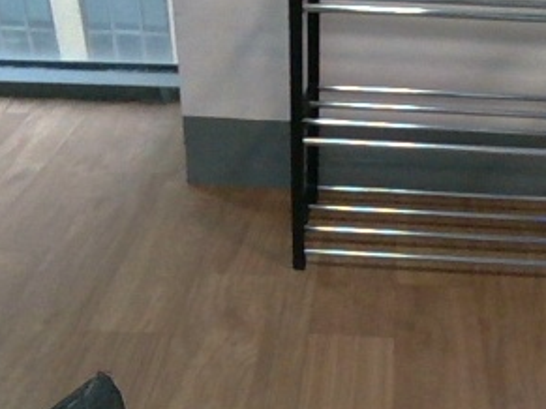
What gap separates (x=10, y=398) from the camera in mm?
815

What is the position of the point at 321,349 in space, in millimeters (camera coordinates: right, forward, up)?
(57, 861, -169)

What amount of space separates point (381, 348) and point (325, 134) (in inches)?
16.44

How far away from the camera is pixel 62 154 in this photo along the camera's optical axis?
1356 mm

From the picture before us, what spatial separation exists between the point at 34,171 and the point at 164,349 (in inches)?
21.58

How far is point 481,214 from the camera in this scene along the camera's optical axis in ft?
3.646

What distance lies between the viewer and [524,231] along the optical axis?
3.504 ft

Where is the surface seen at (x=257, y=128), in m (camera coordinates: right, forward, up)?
(-0.020, 1.160, 0.115)

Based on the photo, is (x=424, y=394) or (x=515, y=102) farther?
(x=515, y=102)

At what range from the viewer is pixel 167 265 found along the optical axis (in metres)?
1.030

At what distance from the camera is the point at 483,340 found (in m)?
0.860

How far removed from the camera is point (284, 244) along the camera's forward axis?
1.062m

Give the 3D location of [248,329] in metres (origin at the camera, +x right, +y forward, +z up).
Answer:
(-0.028, 0.903, -0.150)

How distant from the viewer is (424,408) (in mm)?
773

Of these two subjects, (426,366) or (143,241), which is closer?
(426,366)

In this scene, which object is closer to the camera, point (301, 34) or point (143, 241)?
point (301, 34)

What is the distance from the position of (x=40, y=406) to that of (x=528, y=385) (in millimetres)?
524

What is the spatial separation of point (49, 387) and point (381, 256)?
1.447ft

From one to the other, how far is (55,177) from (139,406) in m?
0.580

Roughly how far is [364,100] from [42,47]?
0.962m

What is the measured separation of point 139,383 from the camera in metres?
0.832
